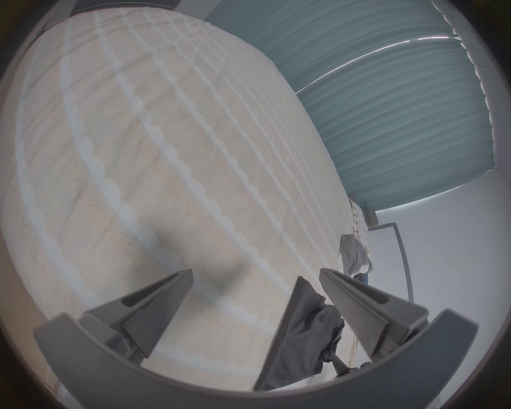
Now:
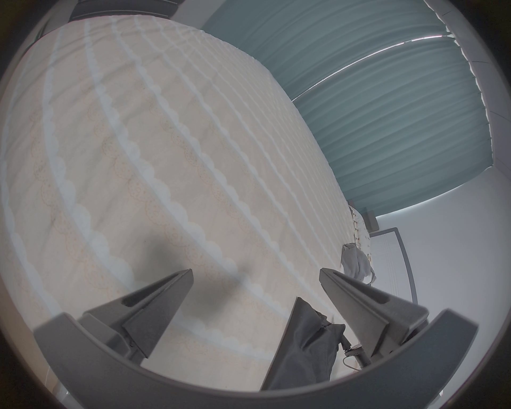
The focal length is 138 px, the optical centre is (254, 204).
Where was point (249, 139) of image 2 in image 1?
[256, 129]
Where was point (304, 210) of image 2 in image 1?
[306, 198]
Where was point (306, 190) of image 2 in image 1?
[308, 180]
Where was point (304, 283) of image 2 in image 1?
[304, 264]
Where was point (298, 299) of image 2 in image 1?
[299, 278]
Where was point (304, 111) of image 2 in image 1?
[308, 104]
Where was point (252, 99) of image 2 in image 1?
[258, 91]
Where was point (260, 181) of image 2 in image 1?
[267, 168]
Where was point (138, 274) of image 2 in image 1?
[162, 242]
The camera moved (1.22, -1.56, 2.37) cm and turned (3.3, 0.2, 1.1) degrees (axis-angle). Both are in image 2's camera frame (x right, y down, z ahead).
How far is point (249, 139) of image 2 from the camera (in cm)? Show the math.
Same point in image 1: (256, 129)
Lens distortion: too large to triangulate
Estimated depth: about 27.2 cm
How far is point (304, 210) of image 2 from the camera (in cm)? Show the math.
Same point in image 1: (306, 198)
Lens distortion: small
With the camera's turn undone = (306, 198) rotated by (-3.3, -0.2, -1.1) degrees = (305, 205)
Shift in y = 205 - 210 = -5 px, too small to triangulate
Estimated depth: about 36.0 cm
